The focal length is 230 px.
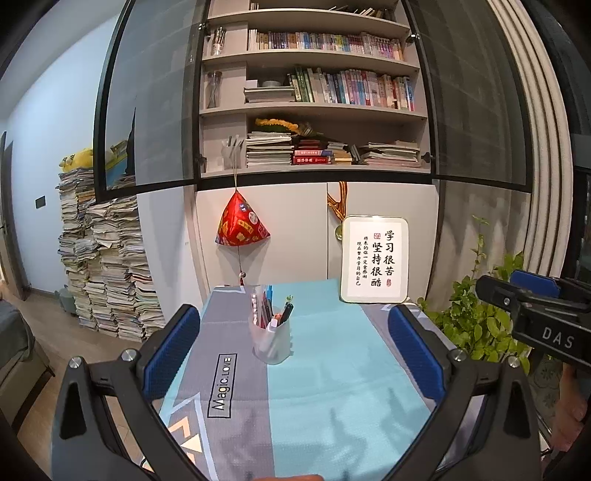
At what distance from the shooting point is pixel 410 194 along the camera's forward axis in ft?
2.877

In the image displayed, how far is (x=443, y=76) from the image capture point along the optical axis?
653mm

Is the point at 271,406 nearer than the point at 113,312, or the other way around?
the point at 271,406

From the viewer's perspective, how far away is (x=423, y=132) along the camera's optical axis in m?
0.863

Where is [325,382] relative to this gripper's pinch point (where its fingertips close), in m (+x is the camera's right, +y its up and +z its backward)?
(0.052, -0.214, -0.214)

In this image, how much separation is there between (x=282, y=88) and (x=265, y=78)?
0.264 m

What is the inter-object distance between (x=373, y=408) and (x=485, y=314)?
2.024ft

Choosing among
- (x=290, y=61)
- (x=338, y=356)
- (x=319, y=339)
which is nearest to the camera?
(x=338, y=356)

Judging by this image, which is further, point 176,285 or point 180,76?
point 176,285

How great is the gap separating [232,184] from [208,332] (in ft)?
1.856

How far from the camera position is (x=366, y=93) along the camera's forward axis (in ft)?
2.884

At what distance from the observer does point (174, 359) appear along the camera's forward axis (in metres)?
0.078

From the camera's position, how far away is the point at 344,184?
0.849 metres

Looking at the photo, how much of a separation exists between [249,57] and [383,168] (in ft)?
2.515

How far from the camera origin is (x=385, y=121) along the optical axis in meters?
0.971

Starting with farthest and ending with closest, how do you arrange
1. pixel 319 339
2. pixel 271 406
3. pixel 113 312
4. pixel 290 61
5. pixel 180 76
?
pixel 113 312 → pixel 290 61 → pixel 180 76 → pixel 319 339 → pixel 271 406

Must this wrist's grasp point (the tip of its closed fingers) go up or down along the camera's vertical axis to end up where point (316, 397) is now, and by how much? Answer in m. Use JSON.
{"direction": "down", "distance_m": 0.224}

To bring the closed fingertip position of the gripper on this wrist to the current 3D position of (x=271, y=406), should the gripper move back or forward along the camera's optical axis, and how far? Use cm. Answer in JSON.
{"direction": "forward", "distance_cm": 16.4}

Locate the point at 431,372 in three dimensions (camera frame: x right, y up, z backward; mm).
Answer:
(52, -51, -65)

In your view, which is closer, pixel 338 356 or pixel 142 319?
pixel 338 356

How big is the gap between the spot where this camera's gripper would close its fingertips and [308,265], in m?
0.808

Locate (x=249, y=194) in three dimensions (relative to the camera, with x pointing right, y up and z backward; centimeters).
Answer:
(-17.9, 17.8, -83.4)

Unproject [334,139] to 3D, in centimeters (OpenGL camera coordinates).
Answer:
(18.7, 50.5, -103.7)

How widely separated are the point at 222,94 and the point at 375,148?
0.729m

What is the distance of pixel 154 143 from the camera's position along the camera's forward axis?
67.9 centimetres

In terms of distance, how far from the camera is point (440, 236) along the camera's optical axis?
3.216ft

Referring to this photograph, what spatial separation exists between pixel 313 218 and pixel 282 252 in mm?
184
